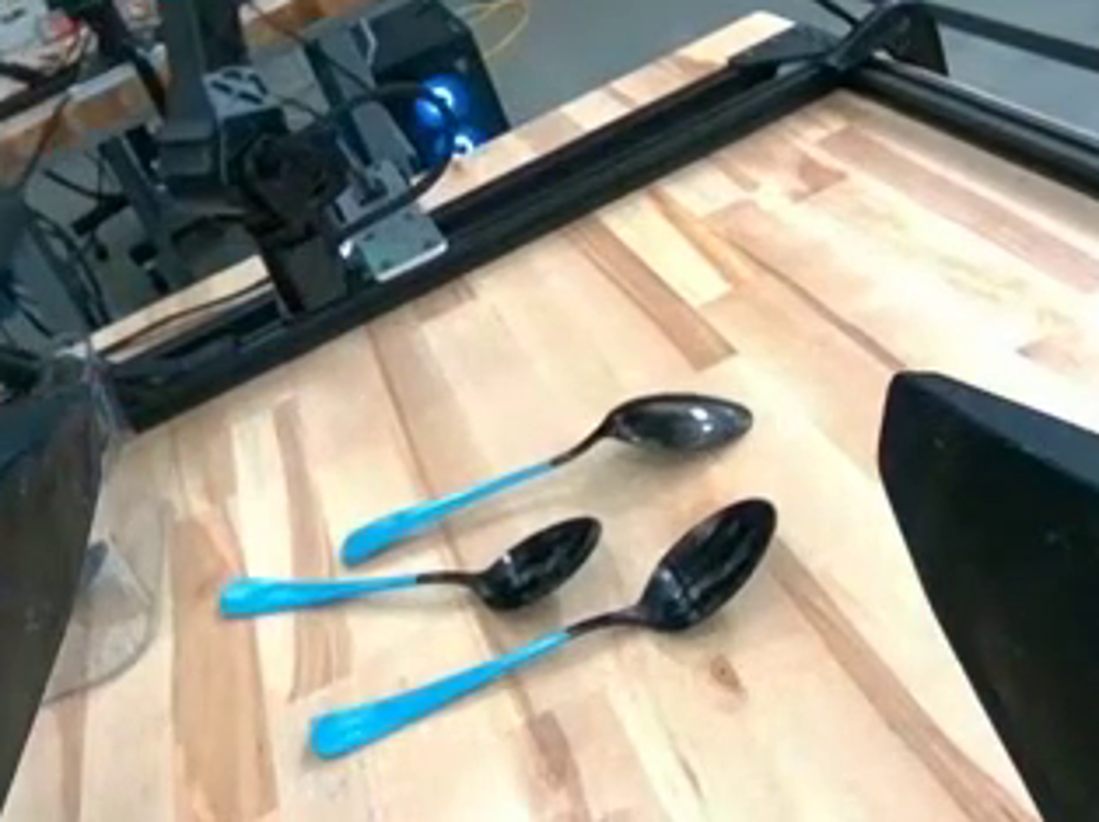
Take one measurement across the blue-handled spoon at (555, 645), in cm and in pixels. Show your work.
Physical span ~ 19.2 cm
Endpoints: (336, 758), (772, 534)
Span in pixels = sqrt((772 - 336)**2 + (758 - 534)**2) = 490 px
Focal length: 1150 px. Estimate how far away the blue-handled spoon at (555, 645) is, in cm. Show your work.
Distance = focal length * physical span / span in pixels = 1150 * 19.2 / 490 = 45.1 cm
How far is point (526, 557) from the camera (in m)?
0.480
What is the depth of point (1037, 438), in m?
0.089
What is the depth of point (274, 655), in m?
0.516
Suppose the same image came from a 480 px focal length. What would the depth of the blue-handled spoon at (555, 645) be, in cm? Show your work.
Distance = focal length * physical span / span in pixels = 480 * 19.2 / 490 = 18.8 cm
